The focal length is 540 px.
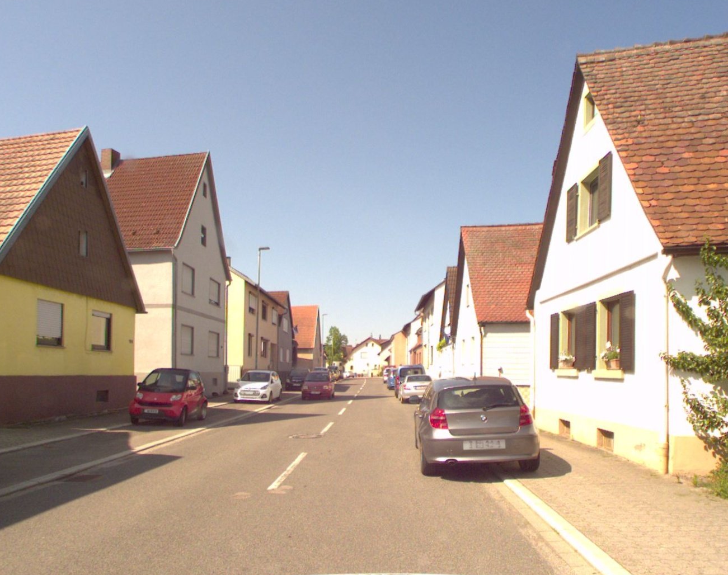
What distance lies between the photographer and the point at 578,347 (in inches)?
439

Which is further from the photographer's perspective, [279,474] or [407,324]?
[407,324]

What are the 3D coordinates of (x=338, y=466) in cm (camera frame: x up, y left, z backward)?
(-287, 42, -850)

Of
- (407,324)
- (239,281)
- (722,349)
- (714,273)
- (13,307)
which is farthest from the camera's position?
(407,324)

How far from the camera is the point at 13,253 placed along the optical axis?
13371mm

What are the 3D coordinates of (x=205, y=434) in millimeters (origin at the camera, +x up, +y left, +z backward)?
(-3595, 3927, -13007)

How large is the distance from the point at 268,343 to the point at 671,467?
3835 centimetres

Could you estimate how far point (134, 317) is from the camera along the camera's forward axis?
19555 mm

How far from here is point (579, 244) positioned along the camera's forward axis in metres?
11.5

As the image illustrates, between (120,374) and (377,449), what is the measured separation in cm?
1185

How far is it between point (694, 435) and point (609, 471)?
3.95ft

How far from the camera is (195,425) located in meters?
14.7

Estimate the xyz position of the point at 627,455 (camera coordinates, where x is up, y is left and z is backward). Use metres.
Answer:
(-2.72, -4.31, -8.58)

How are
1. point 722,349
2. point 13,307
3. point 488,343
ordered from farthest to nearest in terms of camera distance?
1. point 488,343
2. point 13,307
3. point 722,349

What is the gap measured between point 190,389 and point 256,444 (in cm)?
463

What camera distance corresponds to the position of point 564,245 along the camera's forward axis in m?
12.4

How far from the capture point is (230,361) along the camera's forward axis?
3540 cm

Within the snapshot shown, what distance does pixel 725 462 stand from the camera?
6.96 m

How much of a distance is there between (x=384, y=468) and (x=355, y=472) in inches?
22.1

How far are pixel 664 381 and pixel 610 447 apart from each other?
259 cm

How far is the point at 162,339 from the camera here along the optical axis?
2303cm

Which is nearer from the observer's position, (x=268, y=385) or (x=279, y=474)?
(x=279, y=474)
